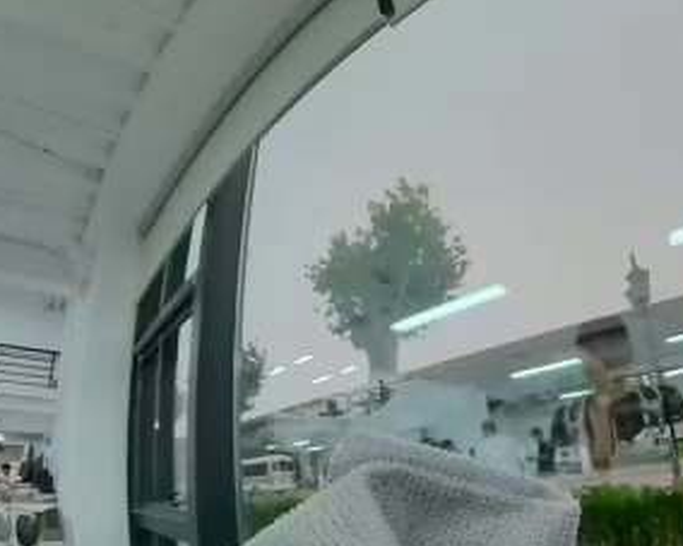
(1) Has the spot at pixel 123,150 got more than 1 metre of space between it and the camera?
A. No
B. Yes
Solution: B
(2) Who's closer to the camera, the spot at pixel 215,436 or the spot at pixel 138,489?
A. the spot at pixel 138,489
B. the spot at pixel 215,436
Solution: B
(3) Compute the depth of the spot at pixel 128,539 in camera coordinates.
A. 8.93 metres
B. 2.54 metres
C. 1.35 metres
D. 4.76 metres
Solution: C
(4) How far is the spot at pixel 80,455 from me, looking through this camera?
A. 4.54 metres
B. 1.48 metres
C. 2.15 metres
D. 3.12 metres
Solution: B
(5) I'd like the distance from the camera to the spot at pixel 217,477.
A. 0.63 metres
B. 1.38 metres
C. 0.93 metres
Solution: C
